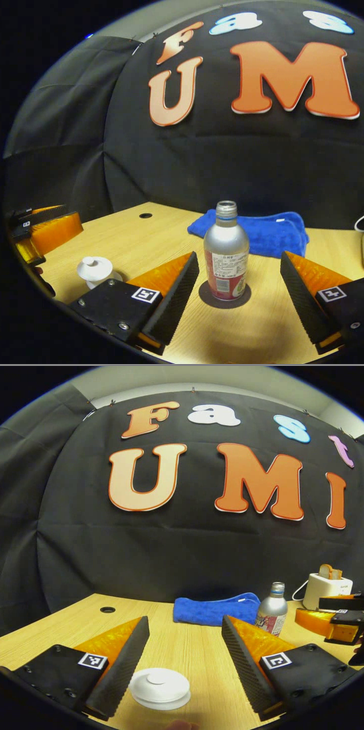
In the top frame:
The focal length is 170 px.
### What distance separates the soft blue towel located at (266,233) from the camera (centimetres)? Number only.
36.8

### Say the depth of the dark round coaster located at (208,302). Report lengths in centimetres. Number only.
20.3

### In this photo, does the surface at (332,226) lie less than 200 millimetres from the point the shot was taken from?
no

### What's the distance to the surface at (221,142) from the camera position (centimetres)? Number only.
47.0

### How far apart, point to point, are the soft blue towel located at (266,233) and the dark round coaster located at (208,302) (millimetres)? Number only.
265

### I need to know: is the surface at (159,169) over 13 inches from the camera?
yes

